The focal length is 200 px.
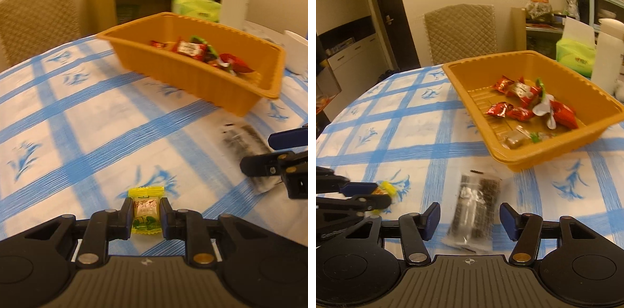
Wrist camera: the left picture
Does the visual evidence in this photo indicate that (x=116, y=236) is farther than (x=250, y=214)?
No

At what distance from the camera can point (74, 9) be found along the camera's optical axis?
2.531 feet

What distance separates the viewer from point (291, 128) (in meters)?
0.242

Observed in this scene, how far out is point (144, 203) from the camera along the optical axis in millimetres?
147

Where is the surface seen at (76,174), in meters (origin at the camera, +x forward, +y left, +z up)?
(0.195, 0.081, -0.021)

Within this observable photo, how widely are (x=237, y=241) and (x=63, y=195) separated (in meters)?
0.168

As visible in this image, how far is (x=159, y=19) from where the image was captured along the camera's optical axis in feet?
1.154

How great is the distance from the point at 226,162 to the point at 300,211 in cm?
10.8

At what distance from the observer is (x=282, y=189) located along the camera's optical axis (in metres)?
0.185

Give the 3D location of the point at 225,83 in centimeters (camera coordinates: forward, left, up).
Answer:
(20.8, -8.4, 8.2)

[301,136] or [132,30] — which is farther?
[132,30]

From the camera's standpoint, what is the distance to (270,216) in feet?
0.550

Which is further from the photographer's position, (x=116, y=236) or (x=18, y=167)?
(x=18, y=167)

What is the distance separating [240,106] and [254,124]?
0.036m

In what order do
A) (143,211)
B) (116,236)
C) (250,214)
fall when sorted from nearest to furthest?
(116,236) → (143,211) → (250,214)

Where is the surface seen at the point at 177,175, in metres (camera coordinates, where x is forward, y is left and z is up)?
(0.197, -0.024, -0.021)

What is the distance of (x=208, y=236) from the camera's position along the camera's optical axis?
0.245 ft

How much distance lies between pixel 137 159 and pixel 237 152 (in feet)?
0.356

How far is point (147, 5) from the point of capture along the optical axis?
110.4cm

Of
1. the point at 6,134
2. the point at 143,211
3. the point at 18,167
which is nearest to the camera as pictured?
the point at 143,211

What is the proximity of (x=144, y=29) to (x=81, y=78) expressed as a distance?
6.27 inches

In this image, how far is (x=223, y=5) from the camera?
0.376m

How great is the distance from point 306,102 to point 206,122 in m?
0.243
